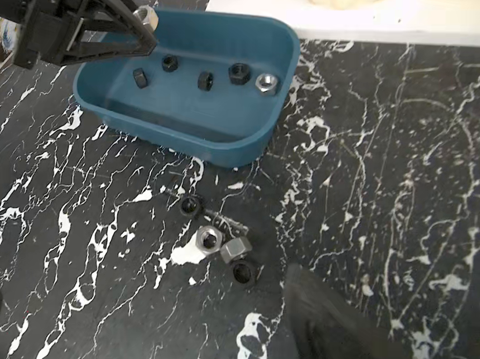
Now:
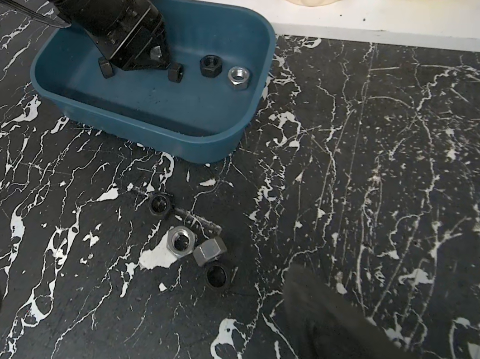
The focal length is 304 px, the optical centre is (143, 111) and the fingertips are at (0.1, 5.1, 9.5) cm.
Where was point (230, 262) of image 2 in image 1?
[256, 261]
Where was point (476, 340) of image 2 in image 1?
out of view
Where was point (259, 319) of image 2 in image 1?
[284, 315]
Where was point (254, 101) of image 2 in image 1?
[276, 107]
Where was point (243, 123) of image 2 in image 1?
[267, 128]
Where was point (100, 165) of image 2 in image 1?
[135, 169]
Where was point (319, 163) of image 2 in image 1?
[348, 167]
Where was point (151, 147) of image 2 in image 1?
[182, 152]
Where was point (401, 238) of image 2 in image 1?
[433, 243]
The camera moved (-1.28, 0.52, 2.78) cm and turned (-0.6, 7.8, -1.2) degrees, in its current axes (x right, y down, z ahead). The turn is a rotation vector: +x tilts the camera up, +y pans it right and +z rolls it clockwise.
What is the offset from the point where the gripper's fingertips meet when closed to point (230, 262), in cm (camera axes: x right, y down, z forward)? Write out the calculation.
In image 1: (256, 261)
Lens distortion: small
Corrected for the turn = (256, 261) rotated by (0.6, -7.8, 1.2) degrees = (208, 253)
Shift in x = 208 - 230 = -22 px
Pixels from centre = 208 - 143 = 65 px
Depth = (focal length · move right - pixels from centre · move ahead) / shift = (304 · (-1.28) - 65 · 2.78) / (-22) = (-389.12 - 180.7) / (-22) = -569.82 / (-22) = 25.9 cm
Right of the camera ≈ 7.4 cm
Down from the camera ≈ 12.1 cm
From the fingertips = (right, down, depth) - fingertips = (7.4, 12.1, 25.9) - (0.1, 5.1, 9.5) = (7.3, 7.0, 16.4) cm
Between the fingers? no
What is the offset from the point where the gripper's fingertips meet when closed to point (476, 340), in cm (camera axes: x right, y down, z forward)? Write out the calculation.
In image 1: out of view, so can't triangulate
Estimated depth ≈ 20.0 cm
Right of the camera ≈ 22.0 cm
Down from the camera ≈ 14.1 cm
From the fingertips = (right, down, depth) - fingertips = (22.0, 14.1, 20.0) - (0.1, 5.1, 9.5) = (21.9, 9.0, 10.5) cm
Between the fingers? no
